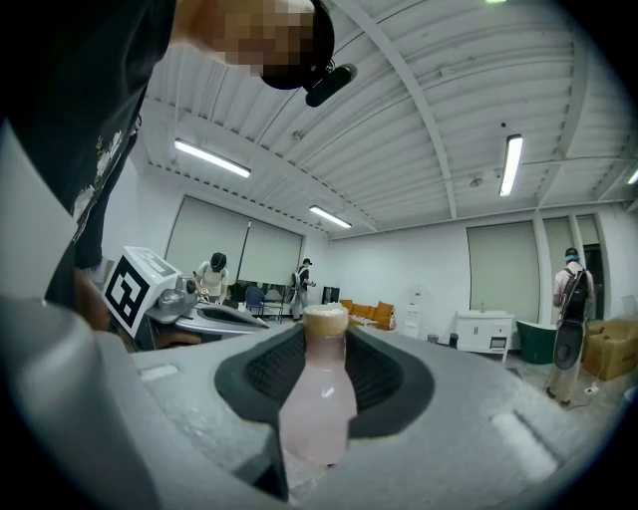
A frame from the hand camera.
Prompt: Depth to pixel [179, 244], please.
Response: ~298.2cm.

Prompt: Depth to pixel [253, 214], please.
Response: ~410.6cm.

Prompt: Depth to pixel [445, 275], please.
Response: ~293.6cm.

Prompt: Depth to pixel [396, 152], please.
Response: ~184.2cm.

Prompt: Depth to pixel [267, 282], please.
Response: ~452.6cm.

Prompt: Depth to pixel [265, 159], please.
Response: ~211.8cm.

